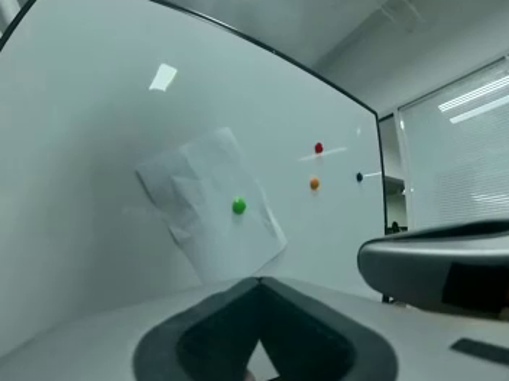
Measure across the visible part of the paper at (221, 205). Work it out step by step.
True size ≈ 20.5 cm
Edges: (169, 232), (259, 187)
Size in pixels = √((259 - 169)² + (232 - 187)²) = 101 px
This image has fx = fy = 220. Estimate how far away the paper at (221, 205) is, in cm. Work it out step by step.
Distance = focal length × true size / size in pixels = 220 × 20.5 / 101 = 44.7 cm
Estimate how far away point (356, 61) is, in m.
2.36
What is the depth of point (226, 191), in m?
0.44
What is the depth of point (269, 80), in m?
0.56
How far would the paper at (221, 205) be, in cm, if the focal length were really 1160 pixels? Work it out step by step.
Distance = focal length × true size / size in pixels = 1160 × 20.5 / 101 = 235.4 cm
